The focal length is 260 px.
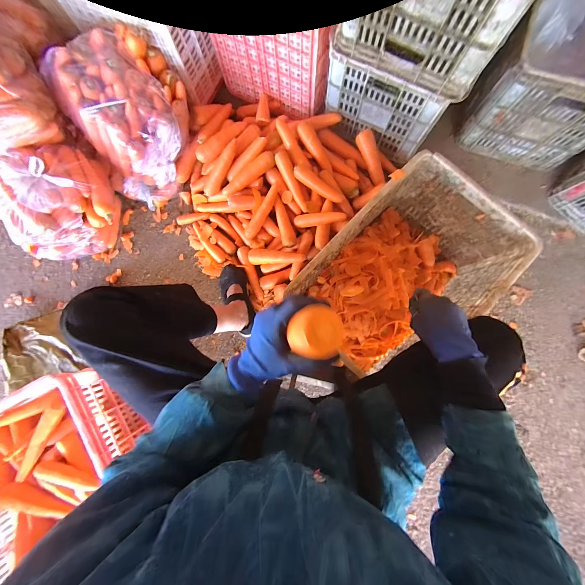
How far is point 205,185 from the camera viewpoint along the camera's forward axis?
0.832 m

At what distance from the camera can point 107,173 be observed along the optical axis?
0.880m

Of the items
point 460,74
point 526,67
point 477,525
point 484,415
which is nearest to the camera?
point 477,525

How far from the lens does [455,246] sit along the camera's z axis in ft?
2.586

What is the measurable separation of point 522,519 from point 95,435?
0.764 metres

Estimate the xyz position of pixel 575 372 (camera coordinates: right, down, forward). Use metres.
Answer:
(0.885, 0.250, 0.797)

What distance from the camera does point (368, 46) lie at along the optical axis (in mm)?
599

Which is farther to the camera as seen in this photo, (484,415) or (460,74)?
(460,74)

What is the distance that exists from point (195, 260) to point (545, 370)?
1.198m

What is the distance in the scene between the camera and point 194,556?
19.0 cm

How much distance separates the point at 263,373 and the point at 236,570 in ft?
0.550

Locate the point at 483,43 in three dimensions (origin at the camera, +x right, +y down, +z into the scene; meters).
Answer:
(0.371, -0.484, 0.497)

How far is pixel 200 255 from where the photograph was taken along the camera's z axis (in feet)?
2.861

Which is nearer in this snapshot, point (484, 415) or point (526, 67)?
point (484, 415)

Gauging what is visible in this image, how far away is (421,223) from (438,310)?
512 millimetres

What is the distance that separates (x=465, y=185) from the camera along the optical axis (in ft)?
2.011

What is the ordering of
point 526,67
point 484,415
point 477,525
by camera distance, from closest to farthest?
1. point 477,525
2. point 484,415
3. point 526,67

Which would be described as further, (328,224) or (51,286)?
(51,286)

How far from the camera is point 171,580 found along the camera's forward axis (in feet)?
0.565

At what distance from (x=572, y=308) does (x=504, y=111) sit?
0.651 metres

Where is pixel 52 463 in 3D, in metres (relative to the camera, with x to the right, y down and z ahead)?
(-0.591, 0.421, 0.630)

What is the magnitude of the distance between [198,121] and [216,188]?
0.255 m

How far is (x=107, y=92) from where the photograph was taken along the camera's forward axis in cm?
67.7
